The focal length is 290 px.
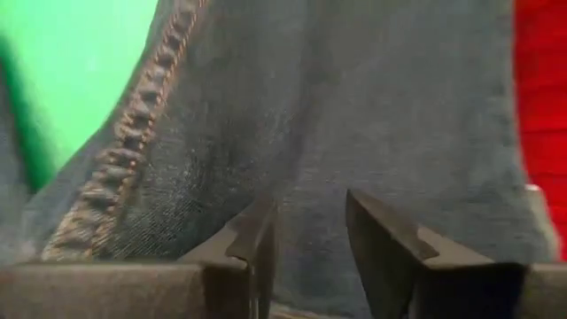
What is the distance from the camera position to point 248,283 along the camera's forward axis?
60 mm

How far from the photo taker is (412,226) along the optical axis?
76 millimetres

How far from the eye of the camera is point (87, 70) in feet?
0.52

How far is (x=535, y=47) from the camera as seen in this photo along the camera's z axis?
219 mm

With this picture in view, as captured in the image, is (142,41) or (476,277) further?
(142,41)

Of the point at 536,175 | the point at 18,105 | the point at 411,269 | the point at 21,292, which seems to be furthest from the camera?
the point at 536,175

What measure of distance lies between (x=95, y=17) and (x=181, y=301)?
0.19 meters

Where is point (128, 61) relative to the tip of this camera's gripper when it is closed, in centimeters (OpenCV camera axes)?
(-10.1, -7.6, 5.7)

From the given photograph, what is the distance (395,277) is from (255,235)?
0.117 ft

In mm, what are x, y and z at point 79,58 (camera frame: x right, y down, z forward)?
(-114, -56, 158)

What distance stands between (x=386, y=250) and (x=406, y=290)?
0.01 m

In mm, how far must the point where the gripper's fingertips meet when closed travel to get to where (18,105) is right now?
162

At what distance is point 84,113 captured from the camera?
0.16 metres

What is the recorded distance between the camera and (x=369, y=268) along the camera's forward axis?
0.278 ft

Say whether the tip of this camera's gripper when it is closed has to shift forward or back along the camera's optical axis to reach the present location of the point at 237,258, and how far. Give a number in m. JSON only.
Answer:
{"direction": "back", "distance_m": 0.049}

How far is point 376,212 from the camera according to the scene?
0.09 metres

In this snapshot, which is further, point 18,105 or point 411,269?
point 18,105

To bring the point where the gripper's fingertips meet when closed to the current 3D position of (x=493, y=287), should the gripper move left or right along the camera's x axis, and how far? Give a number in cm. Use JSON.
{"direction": "right", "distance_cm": 2.0}

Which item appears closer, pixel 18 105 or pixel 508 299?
pixel 508 299

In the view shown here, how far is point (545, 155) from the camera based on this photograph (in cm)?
21.7

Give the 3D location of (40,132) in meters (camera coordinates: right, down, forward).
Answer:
(-0.130, -0.015, 0.151)

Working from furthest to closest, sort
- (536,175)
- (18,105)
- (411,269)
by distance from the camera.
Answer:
1. (536,175)
2. (18,105)
3. (411,269)

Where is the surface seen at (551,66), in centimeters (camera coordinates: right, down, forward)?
(19.8, -6.9, 21.3)

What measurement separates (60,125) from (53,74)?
0.091 ft

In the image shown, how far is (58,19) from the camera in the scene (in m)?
0.16

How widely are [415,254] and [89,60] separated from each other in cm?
18.5
